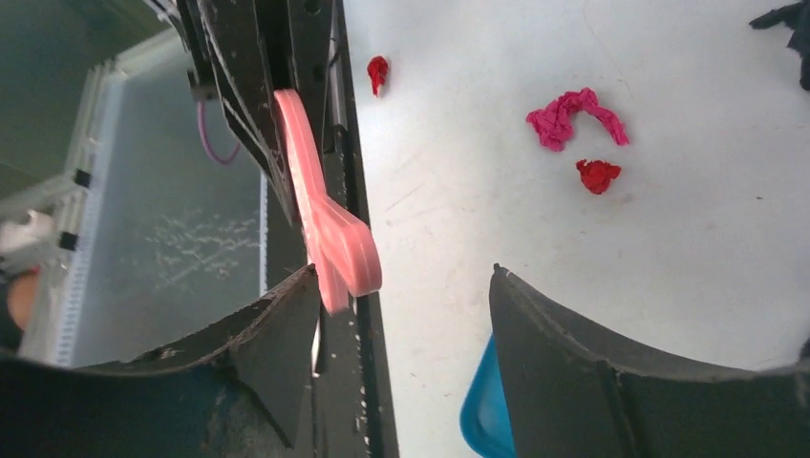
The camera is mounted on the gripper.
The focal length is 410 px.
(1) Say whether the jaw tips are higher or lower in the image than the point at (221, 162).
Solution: lower
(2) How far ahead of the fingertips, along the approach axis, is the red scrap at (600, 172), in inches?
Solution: 7.9
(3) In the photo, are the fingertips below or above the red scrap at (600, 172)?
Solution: below
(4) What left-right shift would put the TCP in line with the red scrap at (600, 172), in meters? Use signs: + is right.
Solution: 0.181
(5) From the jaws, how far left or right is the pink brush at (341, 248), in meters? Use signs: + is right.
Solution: -0.018
